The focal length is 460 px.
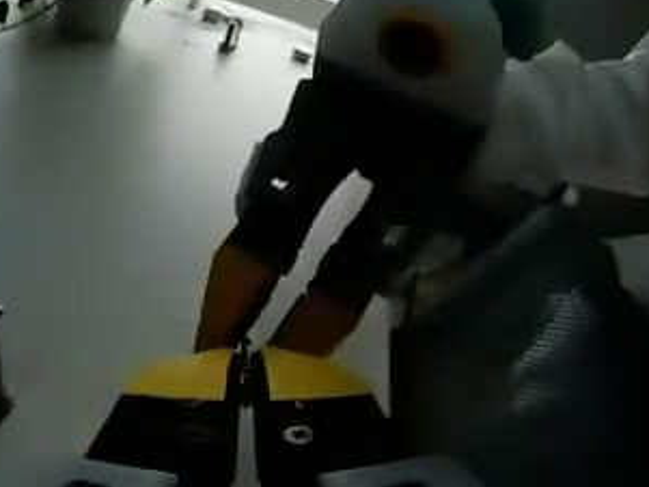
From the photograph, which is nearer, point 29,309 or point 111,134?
point 29,309

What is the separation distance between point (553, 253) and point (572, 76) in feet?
0.388

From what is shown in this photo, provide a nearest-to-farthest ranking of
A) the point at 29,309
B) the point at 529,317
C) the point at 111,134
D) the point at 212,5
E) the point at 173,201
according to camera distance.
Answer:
the point at 29,309 → the point at 529,317 → the point at 173,201 → the point at 111,134 → the point at 212,5

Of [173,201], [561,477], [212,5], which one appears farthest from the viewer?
[212,5]

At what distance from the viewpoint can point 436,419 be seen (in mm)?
295

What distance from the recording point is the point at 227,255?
15.8 cm

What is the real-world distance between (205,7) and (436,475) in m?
1.480

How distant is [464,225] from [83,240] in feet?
0.877

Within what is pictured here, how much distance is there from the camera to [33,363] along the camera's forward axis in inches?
8.37

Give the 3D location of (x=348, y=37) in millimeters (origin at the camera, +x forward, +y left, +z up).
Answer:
(158, -11, 76)

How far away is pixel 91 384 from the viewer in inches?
8.77

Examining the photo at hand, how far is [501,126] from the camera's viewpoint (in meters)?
0.235

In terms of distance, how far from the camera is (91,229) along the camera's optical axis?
12.59 inches

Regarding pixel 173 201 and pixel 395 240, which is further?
pixel 173 201

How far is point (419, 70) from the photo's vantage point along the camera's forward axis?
0.504 ft

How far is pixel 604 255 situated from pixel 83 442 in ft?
1.041

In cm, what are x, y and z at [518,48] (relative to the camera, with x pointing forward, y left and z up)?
(15.8, -8.0, 7.2)

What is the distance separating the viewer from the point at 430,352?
0.335 m

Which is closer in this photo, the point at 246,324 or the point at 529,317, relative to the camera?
the point at 246,324

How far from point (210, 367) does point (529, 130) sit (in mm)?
214

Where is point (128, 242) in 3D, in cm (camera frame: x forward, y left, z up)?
(32.9, 14.9, -0.3)

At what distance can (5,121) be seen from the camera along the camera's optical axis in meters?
0.374

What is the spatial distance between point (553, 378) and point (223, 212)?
31.2 cm
